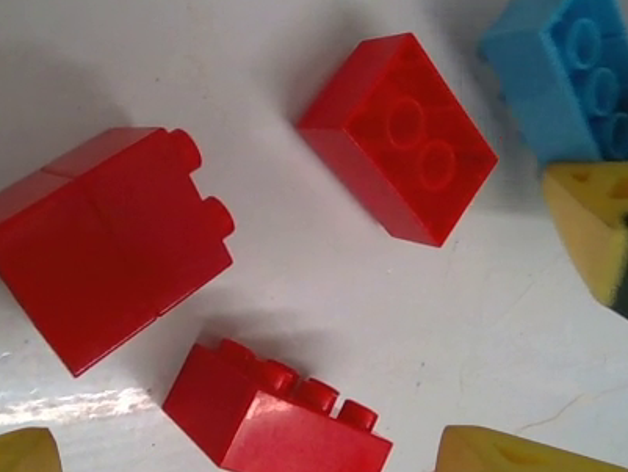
Input: Of the small red lego @ (276, 422) and the blue lego @ (569, 58), which one is farther from the gripper's fingertips?
Output: blue lego
Input: The gripper should back off from the bigger red block @ (99, 243); which way should it move sideways?
Output: right
Input: Would getting the blue lego @ (569, 58) to the bigger red block @ (99, 243) involve moving it closer to the camera or farther from the camera?
Output: closer
Input: If the robot picked up the blue lego @ (569, 58) and carried it over to the bigger red block @ (99, 243), would it move up or down in the image?
Output: down
